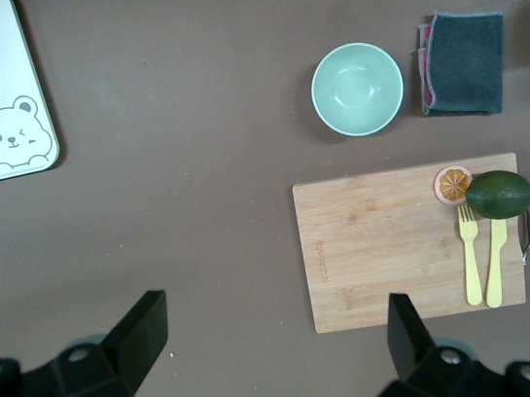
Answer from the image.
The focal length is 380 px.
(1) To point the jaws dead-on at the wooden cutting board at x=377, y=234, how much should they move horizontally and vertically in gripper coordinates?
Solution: right: 12.2 cm; down: 8.9 cm
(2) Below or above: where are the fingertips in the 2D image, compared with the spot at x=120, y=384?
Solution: above
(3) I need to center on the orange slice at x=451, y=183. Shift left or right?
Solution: right
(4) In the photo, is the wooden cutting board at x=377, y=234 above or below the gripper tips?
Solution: above
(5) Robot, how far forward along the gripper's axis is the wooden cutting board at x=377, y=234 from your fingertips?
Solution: 38.9 cm
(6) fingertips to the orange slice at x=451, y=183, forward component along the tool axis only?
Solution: 38.0 cm
